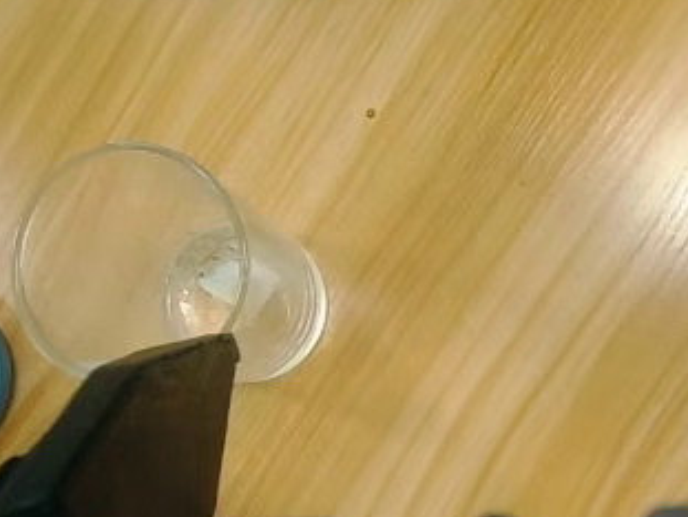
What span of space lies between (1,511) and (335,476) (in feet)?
0.668

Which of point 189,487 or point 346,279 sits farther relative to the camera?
point 346,279

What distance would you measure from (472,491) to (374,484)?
0.040 m

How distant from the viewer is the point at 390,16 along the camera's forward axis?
29.5cm

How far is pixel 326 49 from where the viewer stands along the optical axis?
300mm

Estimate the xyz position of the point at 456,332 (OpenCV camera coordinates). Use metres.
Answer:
(0.045, 0.029, 0.265)

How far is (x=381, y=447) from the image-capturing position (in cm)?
26.5

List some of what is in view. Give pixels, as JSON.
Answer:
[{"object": "glass", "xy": [167, 259]}]

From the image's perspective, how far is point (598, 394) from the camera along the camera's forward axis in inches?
9.61

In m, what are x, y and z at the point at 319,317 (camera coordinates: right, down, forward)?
(-0.010, 0.024, 0.279)

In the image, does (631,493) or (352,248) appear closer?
(631,493)

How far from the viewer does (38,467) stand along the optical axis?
0.273 ft

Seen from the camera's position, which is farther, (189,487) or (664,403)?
(664,403)

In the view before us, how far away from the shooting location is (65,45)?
0.333 meters

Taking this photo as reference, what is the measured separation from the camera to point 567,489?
0.240m

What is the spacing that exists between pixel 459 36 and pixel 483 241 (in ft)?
0.278

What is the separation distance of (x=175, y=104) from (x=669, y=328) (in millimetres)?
225

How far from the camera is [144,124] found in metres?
0.316
